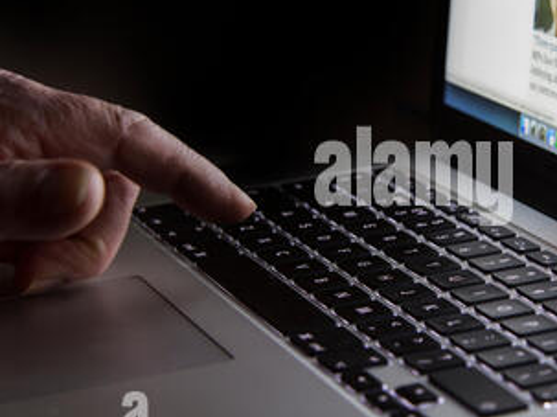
[request] Looking at this photo, what's the depth of the spacebar key at column 267, row 294?
a) 75.5 centimetres
b) 116.1 centimetres
c) 49.1 centimetres
[reply] a)
[request] Along the viewing direction, how far away is the laptop keyboard?
a) 128.9 centimetres
b) 24.2 centimetres
c) 73.8 centimetres
d) 42.3 centimetres
[reply] c)
